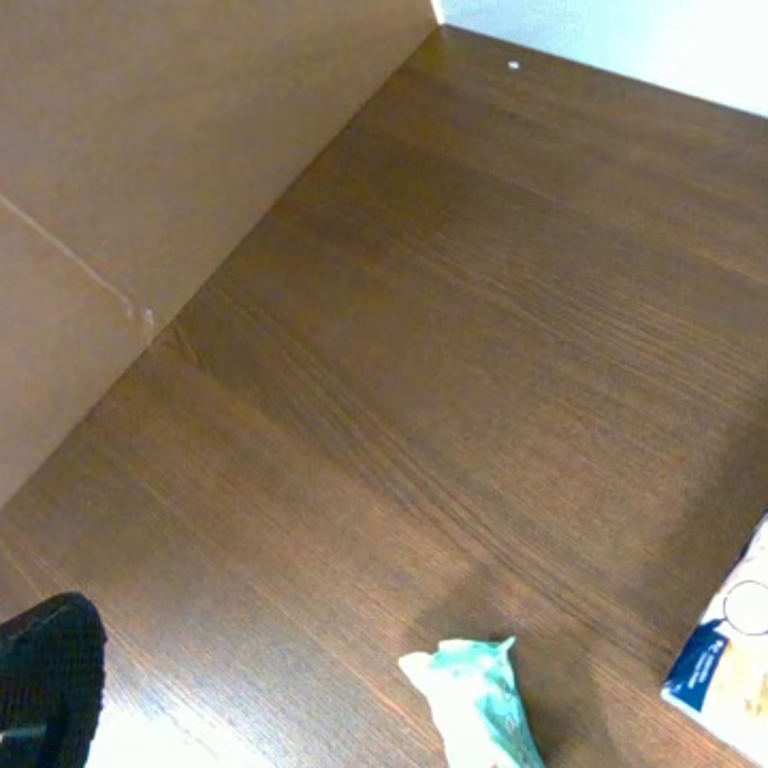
Ignoring left-right and up-down, how far ahead of the fingers along the gripper's pointing direction is the mint green packet at pixel x=461, y=679?
(A) 19.7 cm
(B) 10.5 cm
A
Vertically, in the tool's frame, how far is it from the tool tip's line to the mint green packet at pixel x=461, y=679?
(A) down 23.7 cm
(B) up 23.7 cm
A
Is the mint green packet at pixel x=461, y=679 sitting left or right of the fingertips?
(A) left
(B) right
A
